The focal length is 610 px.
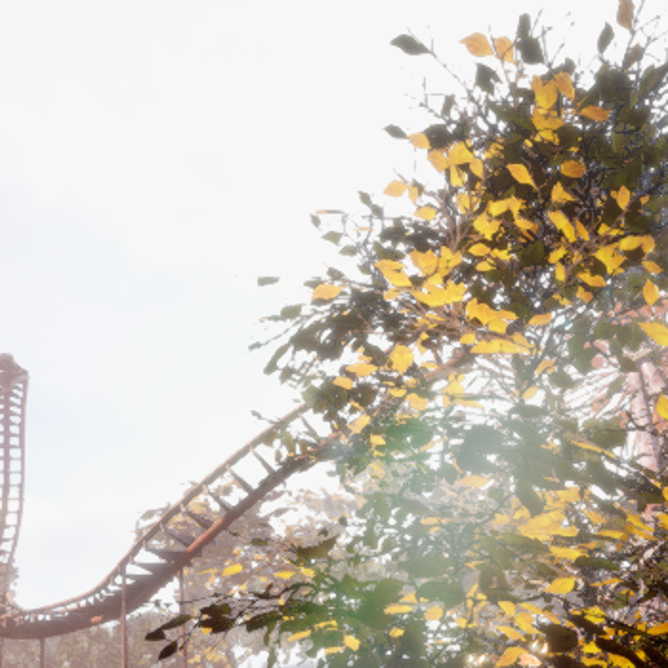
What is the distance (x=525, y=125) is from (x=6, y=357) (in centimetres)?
3252

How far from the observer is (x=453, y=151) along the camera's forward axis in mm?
4670

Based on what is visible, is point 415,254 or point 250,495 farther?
point 250,495

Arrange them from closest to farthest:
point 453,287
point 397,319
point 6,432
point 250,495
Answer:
1. point 453,287
2. point 397,319
3. point 250,495
4. point 6,432

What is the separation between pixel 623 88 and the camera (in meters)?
4.61

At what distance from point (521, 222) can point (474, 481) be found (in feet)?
6.32

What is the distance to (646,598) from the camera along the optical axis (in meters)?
4.66

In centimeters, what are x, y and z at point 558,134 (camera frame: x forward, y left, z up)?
(413, -139, 119)

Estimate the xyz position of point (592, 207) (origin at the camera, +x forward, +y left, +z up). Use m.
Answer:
(4.73, -1.87, 0.87)

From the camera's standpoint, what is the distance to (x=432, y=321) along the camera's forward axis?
15.2 feet

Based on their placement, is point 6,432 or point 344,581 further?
point 6,432

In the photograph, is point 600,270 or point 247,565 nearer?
point 600,270

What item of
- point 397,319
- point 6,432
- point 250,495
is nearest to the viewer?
point 397,319

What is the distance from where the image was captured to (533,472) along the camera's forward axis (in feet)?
7.75

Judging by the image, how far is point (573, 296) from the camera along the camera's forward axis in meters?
5.13

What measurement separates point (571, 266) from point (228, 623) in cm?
336

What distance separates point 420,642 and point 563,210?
10.6 feet

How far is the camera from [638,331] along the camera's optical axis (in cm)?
520

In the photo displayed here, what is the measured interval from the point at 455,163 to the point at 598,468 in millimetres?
2746

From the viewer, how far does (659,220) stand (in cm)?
539

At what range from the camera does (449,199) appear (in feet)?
15.7

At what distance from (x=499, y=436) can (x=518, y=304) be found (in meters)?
2.22

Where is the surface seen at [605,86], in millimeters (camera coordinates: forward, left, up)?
(4094, -1648, 1451)
